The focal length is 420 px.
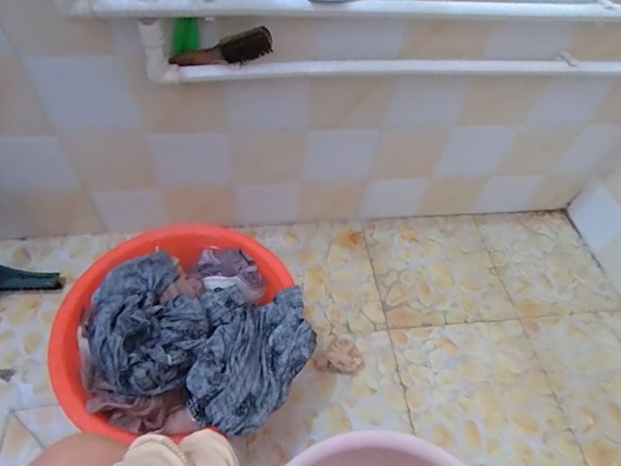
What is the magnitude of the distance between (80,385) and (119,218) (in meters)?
0.37

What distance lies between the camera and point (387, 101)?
0.73 m

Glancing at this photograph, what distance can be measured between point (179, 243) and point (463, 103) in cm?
58.3

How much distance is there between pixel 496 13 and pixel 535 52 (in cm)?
12.2

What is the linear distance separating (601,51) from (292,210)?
0.65m

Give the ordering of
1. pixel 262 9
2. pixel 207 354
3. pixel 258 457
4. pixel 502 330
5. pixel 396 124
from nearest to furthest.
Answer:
1. pixel 262 9
2. pixel 207 354
3. pixel 258 457
4. pixel 396 124
5. pixel 502 330

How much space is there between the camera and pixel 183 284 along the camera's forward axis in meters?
0.73

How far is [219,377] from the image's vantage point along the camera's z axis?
581 millimetres

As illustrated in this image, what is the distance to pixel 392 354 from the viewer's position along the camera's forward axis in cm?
82.2

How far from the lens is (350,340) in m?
0.80

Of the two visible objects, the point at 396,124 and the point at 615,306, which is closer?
the point at 396,124

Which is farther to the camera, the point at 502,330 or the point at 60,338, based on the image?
the point at 502,330

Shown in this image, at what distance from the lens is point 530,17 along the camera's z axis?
67.2 centimetres

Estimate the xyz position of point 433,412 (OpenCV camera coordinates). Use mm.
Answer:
(224, 327, 762)

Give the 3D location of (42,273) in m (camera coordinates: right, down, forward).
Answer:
(-0.505, 0.077, 0.789)

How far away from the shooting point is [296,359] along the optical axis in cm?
64.3

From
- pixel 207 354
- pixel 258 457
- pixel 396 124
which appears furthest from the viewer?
pixel 396 124

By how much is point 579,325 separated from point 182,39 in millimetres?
928

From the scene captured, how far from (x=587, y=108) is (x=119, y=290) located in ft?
2.92

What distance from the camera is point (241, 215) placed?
38.23 inches

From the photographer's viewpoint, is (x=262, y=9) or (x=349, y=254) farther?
(x=349, y=254)

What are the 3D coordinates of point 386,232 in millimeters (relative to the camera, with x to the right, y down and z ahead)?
(182, -2, 1005)

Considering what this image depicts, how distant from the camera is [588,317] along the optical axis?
88.9cm
